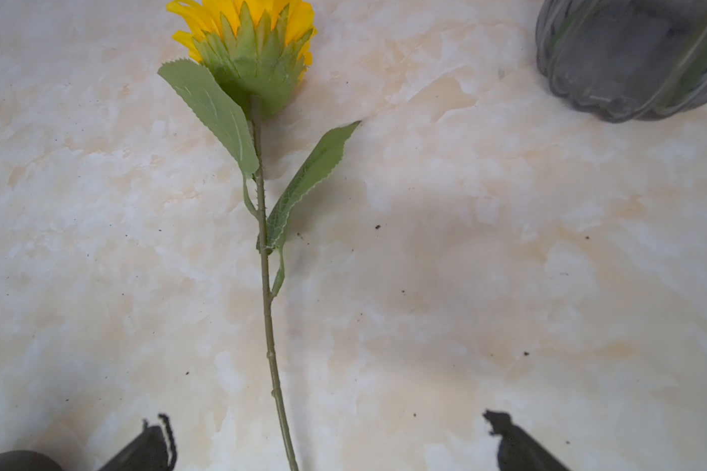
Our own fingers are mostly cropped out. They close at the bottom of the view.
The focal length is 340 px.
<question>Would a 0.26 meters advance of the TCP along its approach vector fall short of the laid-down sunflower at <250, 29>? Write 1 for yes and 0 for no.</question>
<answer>0</answer>
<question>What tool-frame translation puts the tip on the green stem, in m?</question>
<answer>0.048 meters left, then 0.074 meters up, then 0.163 meters forward</answer>
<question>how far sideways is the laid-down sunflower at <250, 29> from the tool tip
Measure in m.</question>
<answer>0.045 meters left</answer>
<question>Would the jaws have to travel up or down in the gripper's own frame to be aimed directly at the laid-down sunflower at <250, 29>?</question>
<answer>up</answer>
